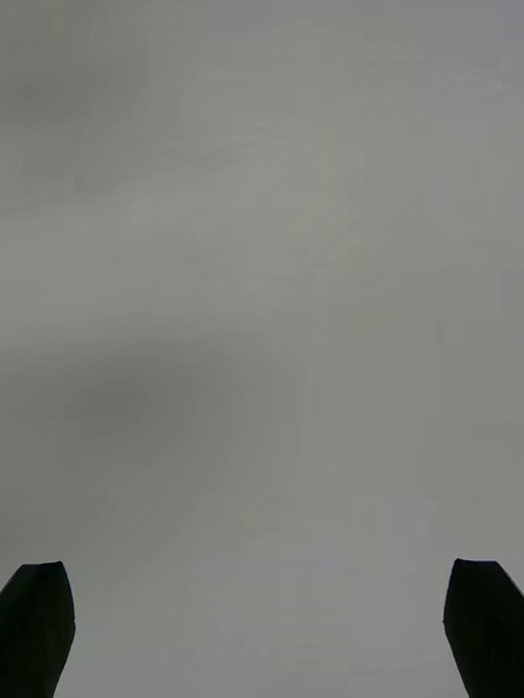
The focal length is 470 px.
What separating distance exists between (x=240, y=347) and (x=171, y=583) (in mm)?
177

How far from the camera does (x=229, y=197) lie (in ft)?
1.28

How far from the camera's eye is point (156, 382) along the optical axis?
356mm

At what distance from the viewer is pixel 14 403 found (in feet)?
1.16

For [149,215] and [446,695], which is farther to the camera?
[149,215]

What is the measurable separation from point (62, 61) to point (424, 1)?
1.119ft

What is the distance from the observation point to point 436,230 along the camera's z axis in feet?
1.25

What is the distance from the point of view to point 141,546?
0.33 m

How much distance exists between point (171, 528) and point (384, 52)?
0.44 m

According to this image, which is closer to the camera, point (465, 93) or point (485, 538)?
point (485, 538)

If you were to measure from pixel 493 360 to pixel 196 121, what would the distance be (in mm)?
317

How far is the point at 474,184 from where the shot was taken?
1.281 ft

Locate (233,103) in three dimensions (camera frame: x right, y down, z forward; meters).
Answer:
(-0.025, -0.218, 0.410)

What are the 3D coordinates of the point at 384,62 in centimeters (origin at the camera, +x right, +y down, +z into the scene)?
(11.0, -25.8, 41.8)

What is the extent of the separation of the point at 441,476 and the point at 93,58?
18.43 inches

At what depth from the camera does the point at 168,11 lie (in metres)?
0.43

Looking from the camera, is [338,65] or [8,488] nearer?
[8,488]

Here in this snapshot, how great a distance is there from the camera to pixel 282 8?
43.2cm

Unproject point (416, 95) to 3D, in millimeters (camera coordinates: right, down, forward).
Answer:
(136, -223, 410)

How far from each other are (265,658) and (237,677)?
0.02 m

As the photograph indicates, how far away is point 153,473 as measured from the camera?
1.122 feet
